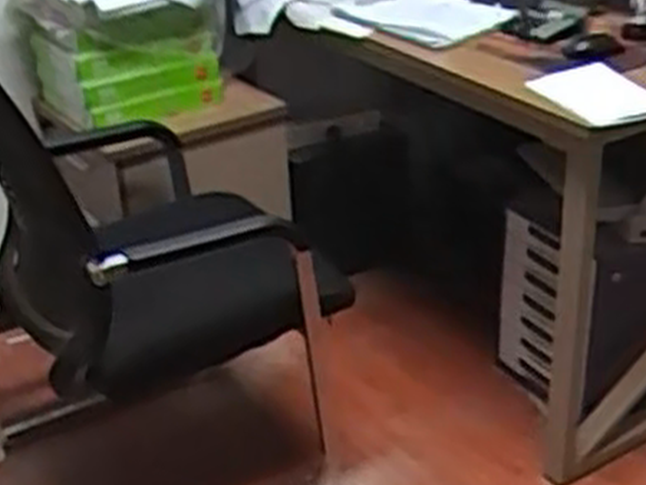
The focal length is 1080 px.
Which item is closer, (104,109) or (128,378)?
(128,378)

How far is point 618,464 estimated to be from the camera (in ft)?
6.290

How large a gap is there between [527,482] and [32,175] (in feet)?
3.392

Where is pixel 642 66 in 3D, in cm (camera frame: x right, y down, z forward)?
(50.5, -27.8, 171.3)

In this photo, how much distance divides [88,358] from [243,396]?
2.157ft

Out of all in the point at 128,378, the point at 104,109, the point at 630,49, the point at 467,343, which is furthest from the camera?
the point at 467,343

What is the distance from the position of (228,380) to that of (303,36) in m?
0.699

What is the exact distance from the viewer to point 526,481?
1947 millimetres

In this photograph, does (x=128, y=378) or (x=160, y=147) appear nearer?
(x=128, y=378)

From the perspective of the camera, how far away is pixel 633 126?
162.7 cm

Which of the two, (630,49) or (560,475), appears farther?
(560,475)

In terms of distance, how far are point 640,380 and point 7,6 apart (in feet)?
4.300

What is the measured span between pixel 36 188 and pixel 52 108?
0.513 metres

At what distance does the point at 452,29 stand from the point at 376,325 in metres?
0.697

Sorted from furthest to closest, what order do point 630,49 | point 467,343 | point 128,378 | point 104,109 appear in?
point 467,343, point 104,109, point 630,49, point 128,378

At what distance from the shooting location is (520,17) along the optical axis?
6.017ft

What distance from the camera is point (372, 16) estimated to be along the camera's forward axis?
6.170 feet

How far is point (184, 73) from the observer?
78.07 inches

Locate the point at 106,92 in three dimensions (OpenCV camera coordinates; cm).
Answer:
(-37.8, -26.2, 192.5)

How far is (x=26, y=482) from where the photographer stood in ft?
6.486

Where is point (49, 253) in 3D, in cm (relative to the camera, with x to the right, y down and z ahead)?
(-38.7, 1.6, 154.4)

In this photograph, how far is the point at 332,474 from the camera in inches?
74.89

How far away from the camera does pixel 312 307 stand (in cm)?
174.5
